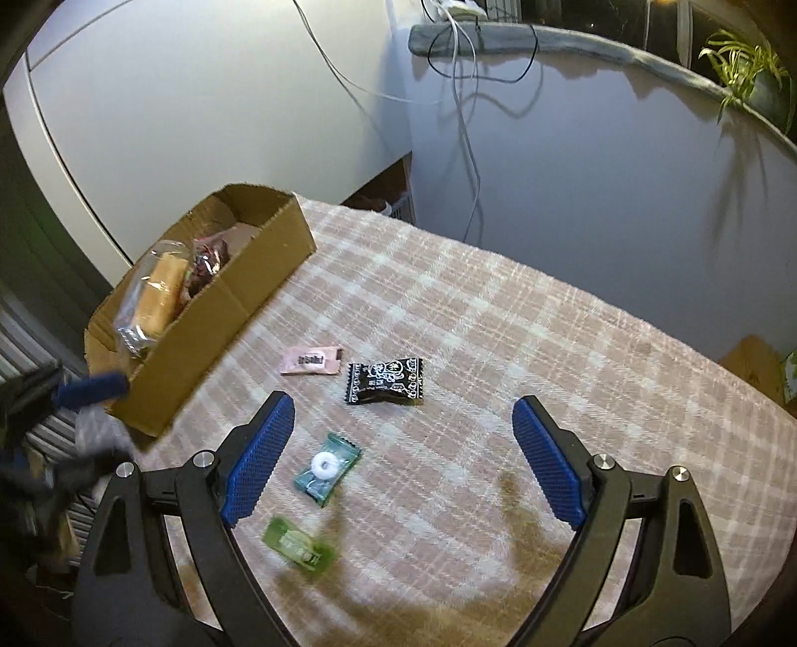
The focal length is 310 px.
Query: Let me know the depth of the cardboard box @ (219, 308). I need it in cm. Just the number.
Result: 21.6
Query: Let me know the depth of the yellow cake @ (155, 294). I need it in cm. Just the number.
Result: 18.8
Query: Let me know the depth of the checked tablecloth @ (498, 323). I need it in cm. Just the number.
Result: 21.5
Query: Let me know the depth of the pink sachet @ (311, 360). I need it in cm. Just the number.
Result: 21.5
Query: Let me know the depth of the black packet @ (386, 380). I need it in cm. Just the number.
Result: 19.1
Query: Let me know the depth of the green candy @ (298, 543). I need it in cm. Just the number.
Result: 13.7
